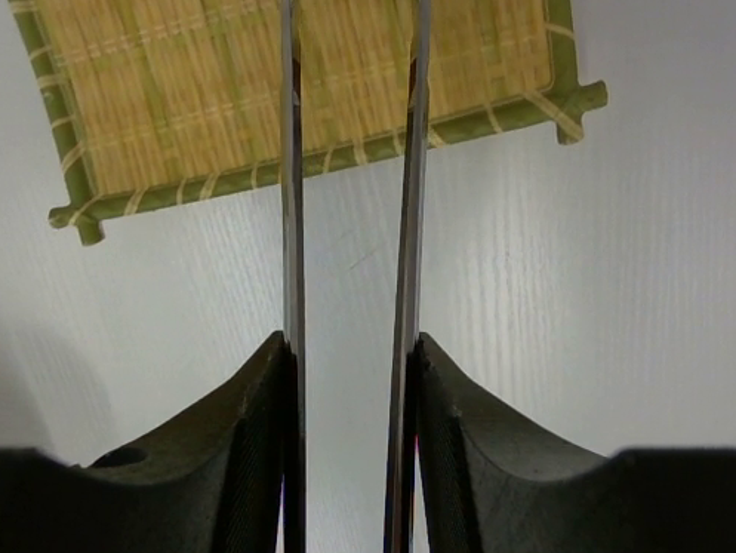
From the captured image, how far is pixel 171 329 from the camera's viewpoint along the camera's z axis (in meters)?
0.28

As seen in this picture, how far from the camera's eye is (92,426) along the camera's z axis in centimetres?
31.4

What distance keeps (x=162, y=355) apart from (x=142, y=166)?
10.0 centimetres

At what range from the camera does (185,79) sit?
0.23m

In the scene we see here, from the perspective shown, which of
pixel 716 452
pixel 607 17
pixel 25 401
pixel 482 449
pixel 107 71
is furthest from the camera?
pixel 25 401

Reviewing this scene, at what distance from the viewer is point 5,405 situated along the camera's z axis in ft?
1.04

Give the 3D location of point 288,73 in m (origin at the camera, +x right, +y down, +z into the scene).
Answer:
(-0.032, -0.081, 0.228)

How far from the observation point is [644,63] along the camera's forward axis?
0.22m

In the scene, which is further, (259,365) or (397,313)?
(397,313)

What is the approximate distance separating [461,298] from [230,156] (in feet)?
0.39

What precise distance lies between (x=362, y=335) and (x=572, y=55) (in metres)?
0.15

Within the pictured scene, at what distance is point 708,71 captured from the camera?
0.707ft

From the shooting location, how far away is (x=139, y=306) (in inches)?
11.14

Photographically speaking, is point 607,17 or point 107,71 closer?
point 607,17

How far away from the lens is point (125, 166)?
9.52 inches

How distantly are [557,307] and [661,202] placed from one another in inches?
2.37

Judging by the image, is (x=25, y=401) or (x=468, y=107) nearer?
(x=468, y=107)

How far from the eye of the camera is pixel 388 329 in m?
0.27

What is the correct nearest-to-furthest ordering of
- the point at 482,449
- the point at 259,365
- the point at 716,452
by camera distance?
the point at 716,452
the point at 482,449
the point at 259,365

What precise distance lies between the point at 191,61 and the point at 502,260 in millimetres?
154

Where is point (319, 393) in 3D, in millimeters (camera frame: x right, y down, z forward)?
(-24, 58, 288)

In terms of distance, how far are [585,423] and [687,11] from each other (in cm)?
17.9

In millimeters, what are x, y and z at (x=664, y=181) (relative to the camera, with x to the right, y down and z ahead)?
(119, -38, 232)
